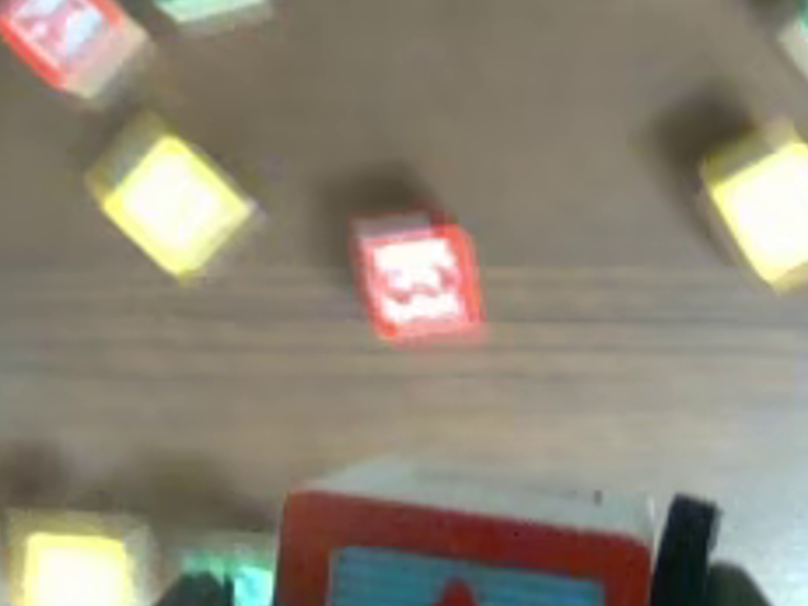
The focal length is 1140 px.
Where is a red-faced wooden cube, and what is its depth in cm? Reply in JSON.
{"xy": [414, 264], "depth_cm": 33.8}
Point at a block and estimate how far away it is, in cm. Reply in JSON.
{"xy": [459, 579], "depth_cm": 8.2}
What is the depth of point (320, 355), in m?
0.370
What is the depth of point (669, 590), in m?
0.083
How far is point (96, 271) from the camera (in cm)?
37.4
